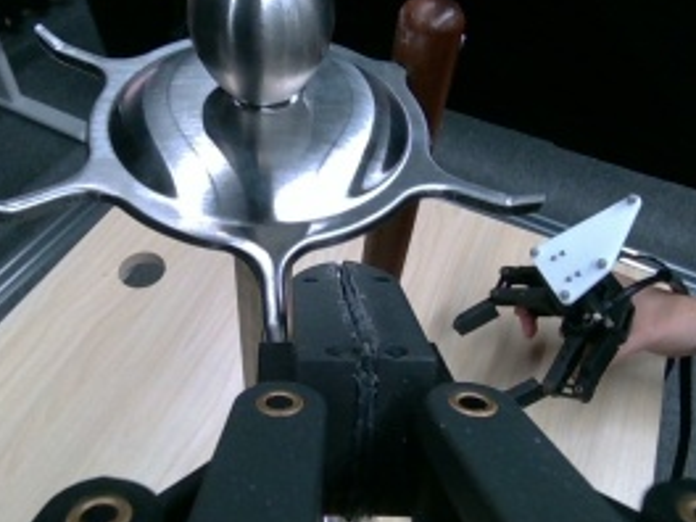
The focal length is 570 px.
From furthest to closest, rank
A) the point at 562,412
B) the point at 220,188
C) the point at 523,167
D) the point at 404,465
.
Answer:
the point at 523,167, the point at 562,412, the point at 220,188, the point at 404,465

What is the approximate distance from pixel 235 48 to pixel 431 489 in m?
0.088

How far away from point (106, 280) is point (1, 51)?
148.3 cm

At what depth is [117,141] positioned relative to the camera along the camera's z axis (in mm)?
128

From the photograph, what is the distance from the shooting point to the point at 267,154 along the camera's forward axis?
12.5 centimetres

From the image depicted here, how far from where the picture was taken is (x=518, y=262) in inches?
25.75

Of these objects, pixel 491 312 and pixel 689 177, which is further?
pixel 689 177

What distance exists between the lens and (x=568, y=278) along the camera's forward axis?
43.8 centimetres

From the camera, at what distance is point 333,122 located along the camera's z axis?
0.133 meters

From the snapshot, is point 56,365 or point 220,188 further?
point 56,365

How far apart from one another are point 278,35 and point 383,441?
3.08 inches

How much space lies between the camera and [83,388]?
0.501 m

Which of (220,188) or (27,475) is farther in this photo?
(27,475)

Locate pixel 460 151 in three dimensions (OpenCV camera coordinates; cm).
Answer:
(31.8, -31.5, 170.1)

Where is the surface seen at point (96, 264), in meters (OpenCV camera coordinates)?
(-0.271, 0.004, 0.593)

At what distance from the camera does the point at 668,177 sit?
1540 millimetres

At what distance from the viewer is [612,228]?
429mm

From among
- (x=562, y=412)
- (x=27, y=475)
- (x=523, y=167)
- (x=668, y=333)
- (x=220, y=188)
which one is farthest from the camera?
(x=523, y=167)

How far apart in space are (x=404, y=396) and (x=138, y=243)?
0.591 m

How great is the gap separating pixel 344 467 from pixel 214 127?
0.265 ft

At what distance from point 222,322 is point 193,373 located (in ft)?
0.199

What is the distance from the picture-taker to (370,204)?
0.418 feet

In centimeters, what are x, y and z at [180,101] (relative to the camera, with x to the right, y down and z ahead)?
(-3.9, -3.7, 13.1)
